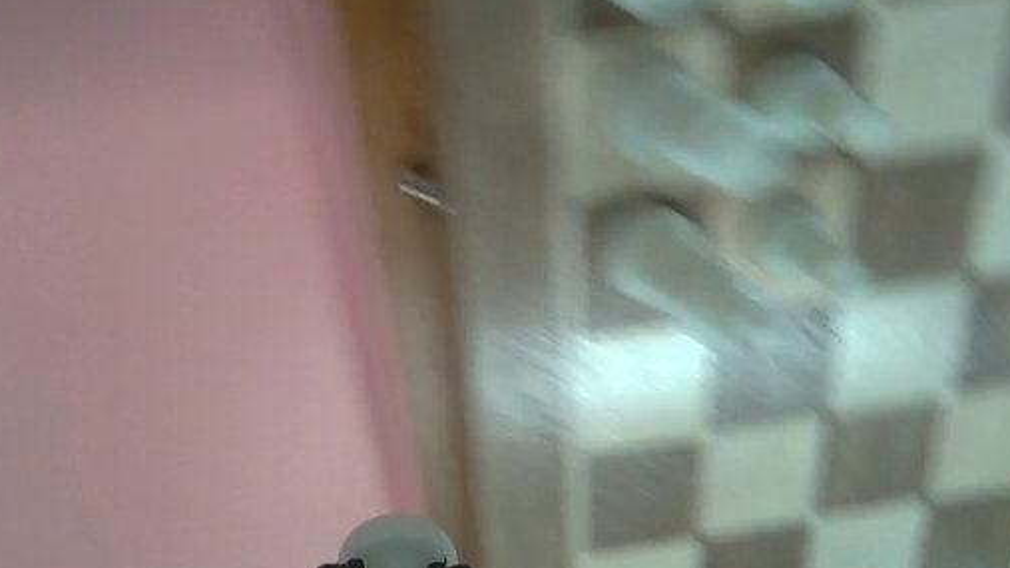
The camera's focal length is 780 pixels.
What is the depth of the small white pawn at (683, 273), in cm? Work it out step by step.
Physical size ≈ 1.8 cm
Endpoints: (661, 309), (708, 235)
Size in the image = √((708 - 661)² + (309 - 235)²) = 88 px
Depth = focal length × physical size / size in the image = 780 × 1.8 / 88 = 16.0 cm
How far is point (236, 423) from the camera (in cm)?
19.5
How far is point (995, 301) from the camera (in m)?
0.176
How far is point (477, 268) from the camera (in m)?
0.163
